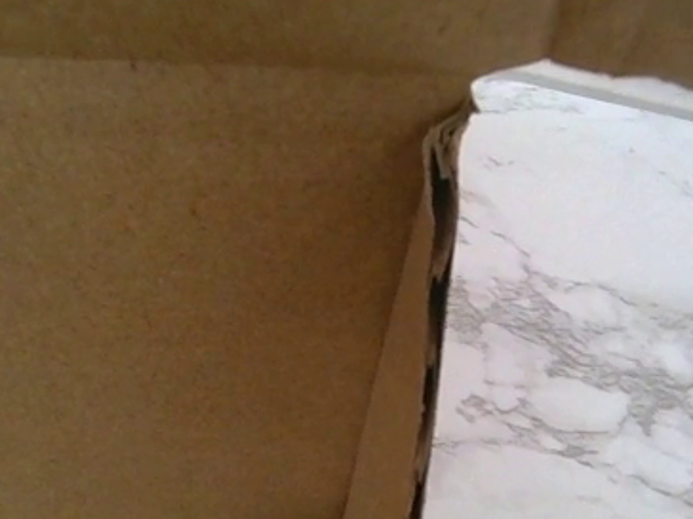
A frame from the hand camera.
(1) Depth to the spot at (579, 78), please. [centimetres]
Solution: The estimated depth of the spot at (579, 78) from the camera is 40.9cm.
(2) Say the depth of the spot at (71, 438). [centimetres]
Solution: In this image, the depth of the spot at (71, 438) is roughly 10.0cm.
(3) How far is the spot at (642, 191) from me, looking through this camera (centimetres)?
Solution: The spot at (642, 191) has a depth from the camera of 36.2cm.
